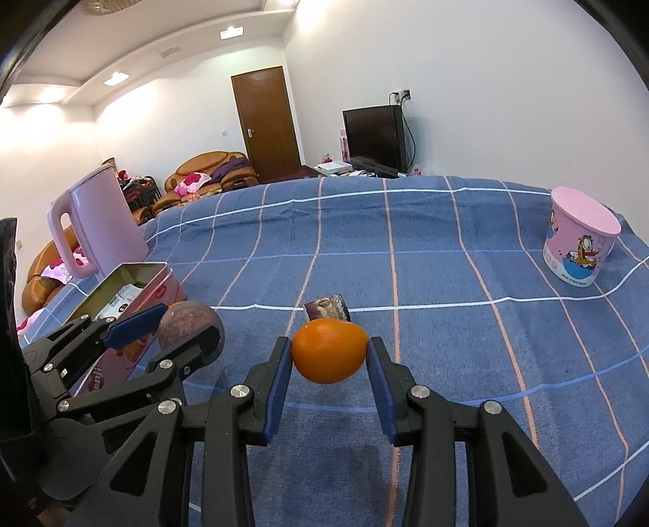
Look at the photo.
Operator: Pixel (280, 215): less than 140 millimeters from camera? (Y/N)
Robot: N
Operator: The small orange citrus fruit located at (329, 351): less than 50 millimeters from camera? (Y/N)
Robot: N
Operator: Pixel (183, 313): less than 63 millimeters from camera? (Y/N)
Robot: N
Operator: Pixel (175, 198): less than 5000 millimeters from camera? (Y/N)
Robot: Y
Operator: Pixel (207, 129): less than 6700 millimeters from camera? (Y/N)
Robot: Y
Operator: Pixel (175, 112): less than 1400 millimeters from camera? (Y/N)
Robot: N
